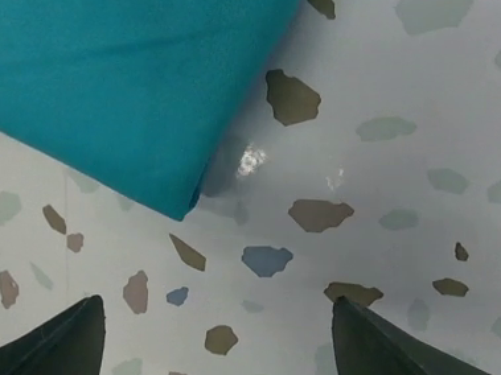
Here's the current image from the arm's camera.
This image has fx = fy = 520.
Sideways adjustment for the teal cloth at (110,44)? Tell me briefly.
Estimate: 3 centimetres to the left.
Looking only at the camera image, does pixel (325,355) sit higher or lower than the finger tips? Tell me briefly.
In the camera image, pixel (325,355) appears lower than the finger tips.
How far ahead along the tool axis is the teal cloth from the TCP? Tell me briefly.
I'd say 6 centimetres.
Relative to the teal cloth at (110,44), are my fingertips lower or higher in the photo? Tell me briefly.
In the photo, the fingertips appear lower than the teal cloth at (110,44).
